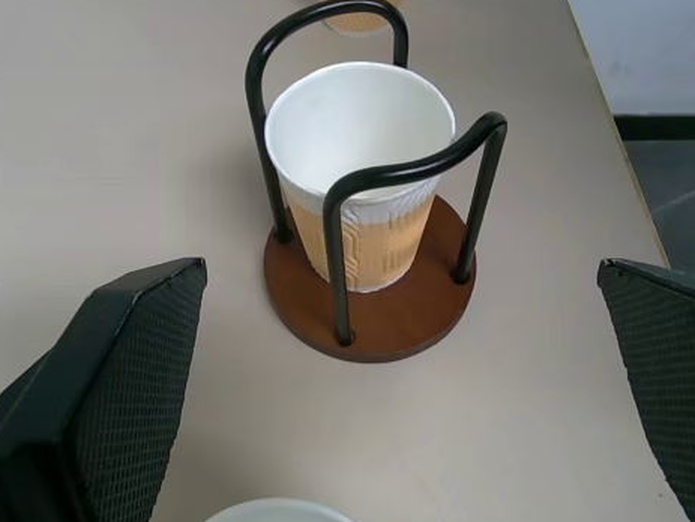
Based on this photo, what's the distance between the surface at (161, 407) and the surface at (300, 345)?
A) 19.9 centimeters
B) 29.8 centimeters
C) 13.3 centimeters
A)
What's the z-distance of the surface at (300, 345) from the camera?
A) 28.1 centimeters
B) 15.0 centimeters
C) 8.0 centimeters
A)
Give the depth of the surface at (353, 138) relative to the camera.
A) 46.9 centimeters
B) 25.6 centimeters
B)
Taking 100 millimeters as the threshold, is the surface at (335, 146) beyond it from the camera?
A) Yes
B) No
A)
